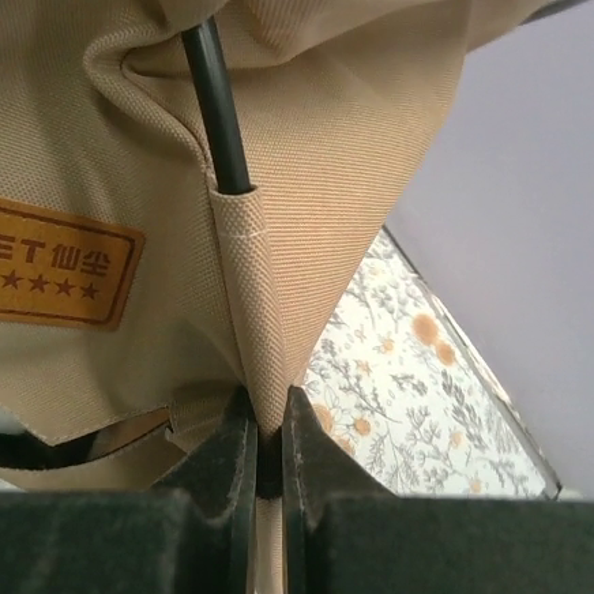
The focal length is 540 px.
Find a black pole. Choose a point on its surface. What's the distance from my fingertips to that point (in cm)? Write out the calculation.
Where the fingertips would meet: at (273, 399), depth ≈ 14.9 cm
Black pole: at (221, 120), depth ≈ 9.4 cm
Forward = object depth - fingertip depth = 9.4 - 14.9 = -5.5 cm
Right of the fingertips ≈ -0.9 cm
Down from the fingertips ≈ -5.6 cm
Total distance = sqrt(forward^2 + right^2 + down^2) = sqrt((-5.5)^2 + (-0.9)^2 + (-5.6)^2) = 7.9 cm
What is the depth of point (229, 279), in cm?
10.2
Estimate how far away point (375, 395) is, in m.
0.60
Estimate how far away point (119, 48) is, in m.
0.10
